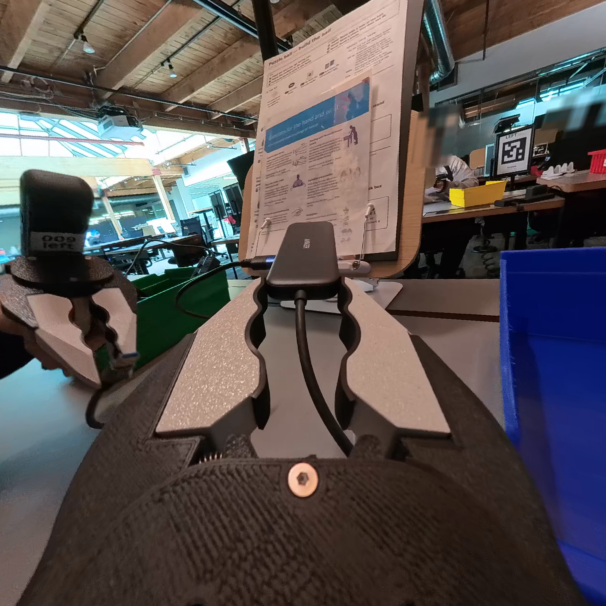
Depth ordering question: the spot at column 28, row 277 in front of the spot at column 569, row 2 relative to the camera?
Yes
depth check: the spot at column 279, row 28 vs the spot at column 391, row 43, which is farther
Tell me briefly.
I think the spot at column 279, row 28.
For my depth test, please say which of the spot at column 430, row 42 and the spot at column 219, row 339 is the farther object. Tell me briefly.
The spot at column 430, row 42 is further away.
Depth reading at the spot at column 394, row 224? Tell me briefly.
It's 348 mm away.
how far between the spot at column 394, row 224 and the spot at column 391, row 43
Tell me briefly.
Around 279 mm, point to point.
